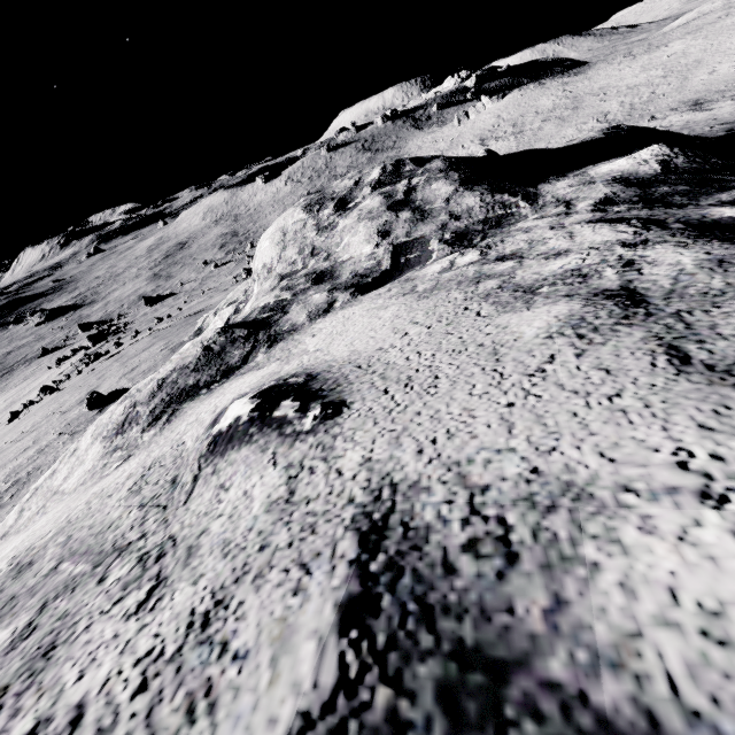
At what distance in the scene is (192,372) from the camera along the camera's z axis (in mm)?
3758

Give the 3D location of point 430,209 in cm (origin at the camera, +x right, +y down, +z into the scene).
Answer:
(82, -207, 482)

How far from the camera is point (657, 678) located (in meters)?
0.64

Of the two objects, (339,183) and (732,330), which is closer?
(732,330)

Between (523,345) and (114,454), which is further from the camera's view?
(114,454)

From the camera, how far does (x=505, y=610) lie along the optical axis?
2.67 feet

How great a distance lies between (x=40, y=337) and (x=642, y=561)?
79.8 m

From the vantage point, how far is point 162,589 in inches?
47.4

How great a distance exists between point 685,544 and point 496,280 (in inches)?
78.4

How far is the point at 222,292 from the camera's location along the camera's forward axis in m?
28.6

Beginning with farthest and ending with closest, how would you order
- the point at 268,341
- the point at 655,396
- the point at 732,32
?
1. the point at 732,32
2. the point at 268,341
3. the point at 655,396

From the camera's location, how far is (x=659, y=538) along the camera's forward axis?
0.82 metres

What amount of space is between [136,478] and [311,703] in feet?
6.21

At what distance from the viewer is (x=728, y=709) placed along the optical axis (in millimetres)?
580

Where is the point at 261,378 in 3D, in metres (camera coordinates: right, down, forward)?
(-0.80, 0.08, 2.77)

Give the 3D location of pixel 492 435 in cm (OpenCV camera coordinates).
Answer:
(43, 24, 127)

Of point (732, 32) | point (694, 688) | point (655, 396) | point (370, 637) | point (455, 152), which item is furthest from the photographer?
point (455, 152)

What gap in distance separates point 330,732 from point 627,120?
52.7m

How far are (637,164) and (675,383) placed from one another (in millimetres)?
3756

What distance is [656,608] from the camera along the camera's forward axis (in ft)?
2.36

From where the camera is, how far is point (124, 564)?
143 centimetres

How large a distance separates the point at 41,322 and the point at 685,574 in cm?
9568
